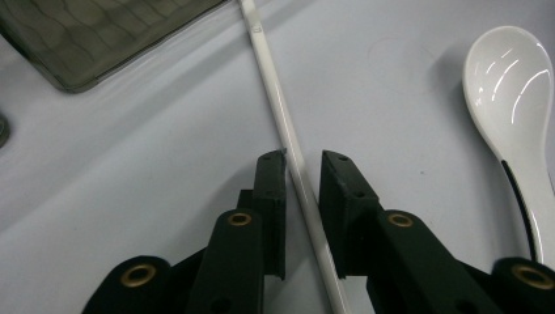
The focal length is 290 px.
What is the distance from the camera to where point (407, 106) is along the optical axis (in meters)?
0.138

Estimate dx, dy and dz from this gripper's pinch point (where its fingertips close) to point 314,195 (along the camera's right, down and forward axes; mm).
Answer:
(5, 7, -4)

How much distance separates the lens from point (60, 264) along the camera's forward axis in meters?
0.096

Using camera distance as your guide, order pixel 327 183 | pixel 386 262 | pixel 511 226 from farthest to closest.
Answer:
pixel 511 226 → pixel 327 183 → pixel 386 262

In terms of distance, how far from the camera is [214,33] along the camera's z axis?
14.5 cm

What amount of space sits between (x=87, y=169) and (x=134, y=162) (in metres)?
0.018

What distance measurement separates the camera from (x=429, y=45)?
0.157 m

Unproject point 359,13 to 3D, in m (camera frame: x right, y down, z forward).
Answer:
(0.047, -0.082, 0.162)

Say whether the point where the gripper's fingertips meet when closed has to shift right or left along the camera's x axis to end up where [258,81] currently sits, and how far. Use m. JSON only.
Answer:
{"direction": "left", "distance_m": 0.019}

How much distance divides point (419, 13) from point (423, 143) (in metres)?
0.089

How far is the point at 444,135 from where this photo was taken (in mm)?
133

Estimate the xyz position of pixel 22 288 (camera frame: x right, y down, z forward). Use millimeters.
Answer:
(-83, 43, 93)

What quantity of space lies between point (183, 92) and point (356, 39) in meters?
0.095

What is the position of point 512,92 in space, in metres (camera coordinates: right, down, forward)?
(0.108, -0.030, 0.130)

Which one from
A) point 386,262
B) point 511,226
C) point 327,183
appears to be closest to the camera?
point 386,262

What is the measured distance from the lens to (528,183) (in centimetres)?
12.0

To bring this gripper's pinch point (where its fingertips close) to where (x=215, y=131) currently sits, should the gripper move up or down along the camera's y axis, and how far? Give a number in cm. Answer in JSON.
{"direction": "up", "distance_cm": 1.9}

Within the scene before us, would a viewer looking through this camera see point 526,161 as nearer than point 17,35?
No

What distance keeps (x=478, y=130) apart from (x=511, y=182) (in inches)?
1.04

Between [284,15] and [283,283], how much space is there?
13.5 cm

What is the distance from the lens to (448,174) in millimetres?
124

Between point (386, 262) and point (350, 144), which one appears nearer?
point (386, 262)

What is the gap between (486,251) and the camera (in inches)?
4.40

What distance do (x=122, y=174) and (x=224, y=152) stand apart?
0.133 ft

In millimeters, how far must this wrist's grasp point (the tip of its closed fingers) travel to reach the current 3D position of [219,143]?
37

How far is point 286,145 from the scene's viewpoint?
123mm

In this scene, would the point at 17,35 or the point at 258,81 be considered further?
the point at 258,81
